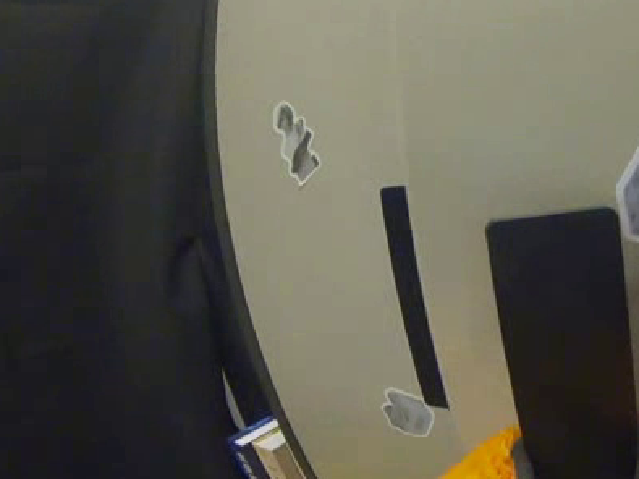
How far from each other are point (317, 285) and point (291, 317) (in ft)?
0.16

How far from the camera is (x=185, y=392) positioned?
121.1cm

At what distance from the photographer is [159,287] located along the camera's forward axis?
116.7cm

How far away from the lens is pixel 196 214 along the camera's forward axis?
1201mm

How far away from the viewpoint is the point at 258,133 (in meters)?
0.36

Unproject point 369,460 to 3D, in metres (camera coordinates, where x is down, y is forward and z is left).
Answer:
(0.187, 0.369, -0.020)

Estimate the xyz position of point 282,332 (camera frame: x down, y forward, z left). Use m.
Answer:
(0.076, 0.390, 0.032)

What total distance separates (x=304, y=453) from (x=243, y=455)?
0.675ft

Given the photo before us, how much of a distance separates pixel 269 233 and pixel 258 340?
0.11 m

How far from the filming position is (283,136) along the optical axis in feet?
1.10

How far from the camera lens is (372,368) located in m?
0.33

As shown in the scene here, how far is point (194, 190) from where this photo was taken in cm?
120.1

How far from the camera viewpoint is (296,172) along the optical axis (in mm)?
332

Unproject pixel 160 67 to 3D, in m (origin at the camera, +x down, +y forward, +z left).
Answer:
(-0.428, 1.176, 0.430)

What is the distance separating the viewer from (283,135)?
336mm
